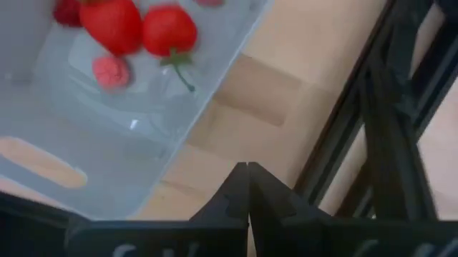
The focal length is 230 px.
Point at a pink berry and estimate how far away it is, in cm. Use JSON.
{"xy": [111, 71], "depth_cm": 19.0}
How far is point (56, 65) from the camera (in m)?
0.196
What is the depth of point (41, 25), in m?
0.188
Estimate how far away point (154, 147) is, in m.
0.221
